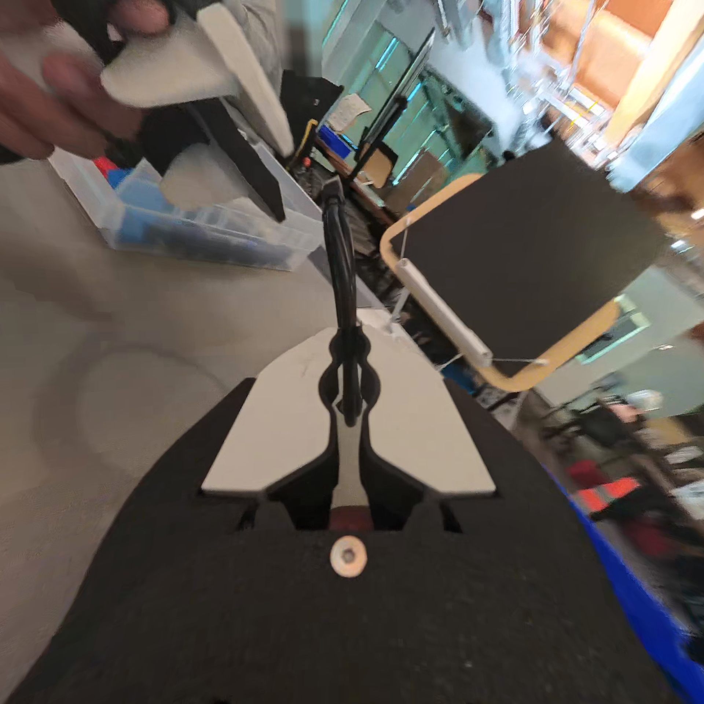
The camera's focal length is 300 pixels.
Estimate how far the spot at pixel (39, 481) lies from the spot at pixel (523, 450) in the physical scene. Measure in m.

0.21 metres

Between the spot at pixel (659, 488) and the spot at pixel (614, 395), which is at greater depth?

the spot at pixel (614, 395)

Between the spot at pixel (523, 450) and the spot at pixel (410, 46), which is at greater depth?

the spot at pixel (410, 46)

Estimate the camera's range to the spot at pixel (667, 172). Measure in m.

3.69 metres

Quick one: depth of the spot at pixel (39, 481)? Measure in m.

0.14 metres

Tell me how far it is between the spot at pixel (667, 172) and the spot at pixel (410, 46). Measure in m.

4.19 metres

